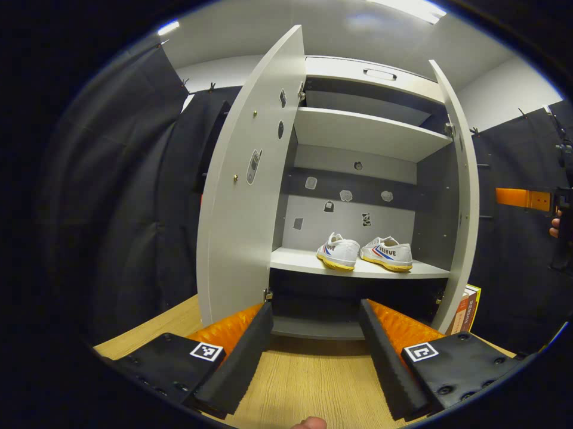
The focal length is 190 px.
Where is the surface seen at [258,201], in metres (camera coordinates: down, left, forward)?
(-0.023, 0.045, 0.298)

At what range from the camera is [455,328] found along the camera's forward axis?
270 mm

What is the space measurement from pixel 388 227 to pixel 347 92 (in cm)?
59.5

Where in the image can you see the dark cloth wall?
[520,268]

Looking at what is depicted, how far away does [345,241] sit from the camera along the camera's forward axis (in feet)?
1.261

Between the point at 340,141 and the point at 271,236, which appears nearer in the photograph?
the point at 271,236

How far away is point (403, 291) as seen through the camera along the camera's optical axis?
0.587 m

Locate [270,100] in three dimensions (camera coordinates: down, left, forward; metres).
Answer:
(-0.201, 0.033, 0.249)

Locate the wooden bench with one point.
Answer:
[305, 381]

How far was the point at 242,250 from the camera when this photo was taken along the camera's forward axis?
253 millimetres

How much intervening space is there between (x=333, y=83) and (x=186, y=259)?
1154mm

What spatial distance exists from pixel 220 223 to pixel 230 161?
0.230ft

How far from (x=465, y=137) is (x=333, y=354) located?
33.89 inches

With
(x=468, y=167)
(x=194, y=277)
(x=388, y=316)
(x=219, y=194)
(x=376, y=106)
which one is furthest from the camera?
(x=194, y=277)

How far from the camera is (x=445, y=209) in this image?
1.405ft

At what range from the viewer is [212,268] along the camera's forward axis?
6.76 inches

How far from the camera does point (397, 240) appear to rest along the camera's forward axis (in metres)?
0.650

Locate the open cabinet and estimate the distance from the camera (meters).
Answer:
(365, 134), 0.529 meters

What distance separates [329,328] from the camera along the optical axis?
1.518 ft

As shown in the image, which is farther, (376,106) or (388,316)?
(376,106)
